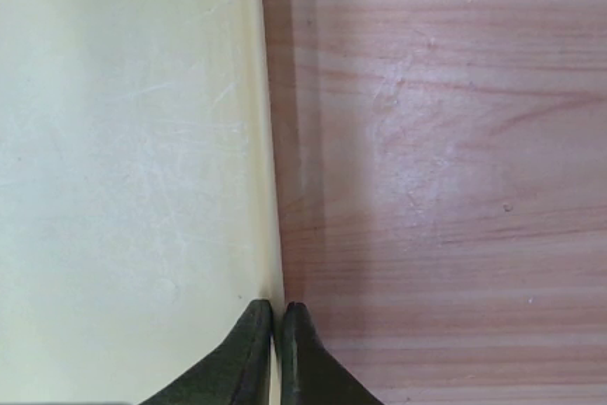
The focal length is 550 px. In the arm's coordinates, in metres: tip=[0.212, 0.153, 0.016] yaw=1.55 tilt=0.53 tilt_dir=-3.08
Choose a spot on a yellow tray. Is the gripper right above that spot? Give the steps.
Yellow tray: pixel (69, 227)
Where the gripper would land: (281, 308)
Offset right in the picture: about -0.057 m
Offset up in the picture: about 0.023 m
Picture right, in the arm's axes = (cos(yaw), sin(yaw)) = (cos(1.55), sin(1.55)) = (0.021, 1.000)
Picture up, in the arm's axes = (-sin(yaw), cos(yaw)) = (-1.000, 0.021)
Move = offset right * picture right + offset up * picture up = -0.057 * (0.021, 1.000) + 0.023 * (-1.000, 0.021) = (-0.024, -0.057) m
Target = tip + move = (0.212, 0.153) + (-0.024, -0.057) = (0.188, 0.096) m
Length of the move = sqrt((-0.024)^2 + (-0.057)^2) = 0.062 m
Lined up (within 0.02 m)? 0.062 >= 0.02, so no
